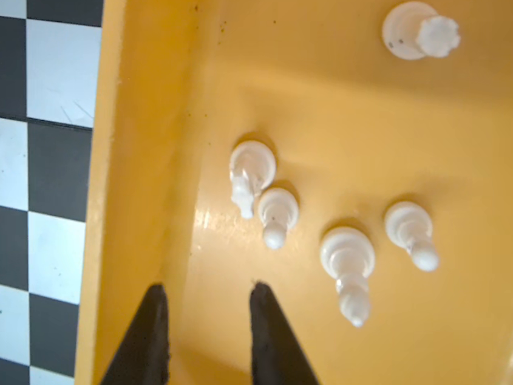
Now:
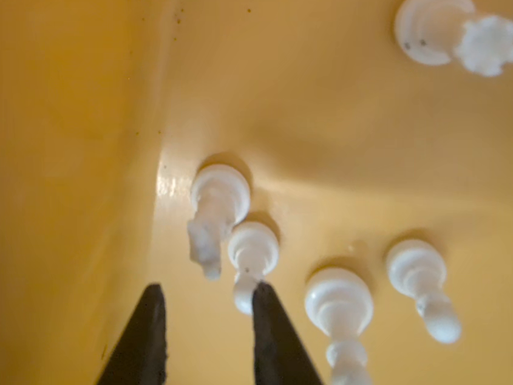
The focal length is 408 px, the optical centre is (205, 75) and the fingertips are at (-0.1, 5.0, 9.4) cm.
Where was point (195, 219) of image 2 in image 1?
[232, 184]
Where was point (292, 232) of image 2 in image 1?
[309, 197]
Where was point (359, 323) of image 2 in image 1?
[364, 269]
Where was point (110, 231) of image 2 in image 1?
[165, 193]
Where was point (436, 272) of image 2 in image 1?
[423, 225]
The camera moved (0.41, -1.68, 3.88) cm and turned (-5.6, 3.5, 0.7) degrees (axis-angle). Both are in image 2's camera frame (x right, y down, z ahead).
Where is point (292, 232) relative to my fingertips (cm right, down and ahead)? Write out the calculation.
In image 1: (309, 197)
Lens distortion: small
Corrected for the turn = (309, 197) rotated by (5.6, -3.5, -0.7) degrees = (282, 152)
Parallax in y = 152 - 232 = -80 px
Pixels from centre = 152 - 75 = 77 px
Depth = (focal length * move down - pixels from centre * move ahead) / parallax = (408 * (-1.68) - 77 * 3.88) / (-80) = (-685.44 - 298.76) / (-80) = -984.2 / (-80) = 12.3 cm
Right of the camera ≈ 2.6 cm
Down from the camera ≈ 4.4 cm
Offset = (right, down, depth) - fingertips = (2.6, 4.4, 12.3) - (-0.1, 5.0, 9.4) = (2.7, -0.6, 2.9) cm
Between the fingers? no
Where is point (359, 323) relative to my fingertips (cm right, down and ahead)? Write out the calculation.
In image 1: (364, 269)
Lens distortion: small
Corrected for the turn = (364, 269) rotated by (5.6, -3.5, -0.7) degrees = (332, 217)
Parallax in y = 217 - 323 = -106 px
Pixels from centre = 217 - 75 = 142 px
Depth = (focal length * move down - pixels from centre * move ahead) / parallax = (408 * (-1.68) - 142 * 3.88) / (-106) = (-685.44 - 550.96) / (-106) = -1236.4 / (-106) = 11.7 cm
Right of the camera ≈ 4.4 cm
Down from the camera ≈ 6.7 cm
Offset = (right, down, depth) - fingertips = (4.4, 6.7, 11.7) - (-0.1, 5.0, 9.4) = (4.5, 1.7, 2.3) cm
Between the fingers? no
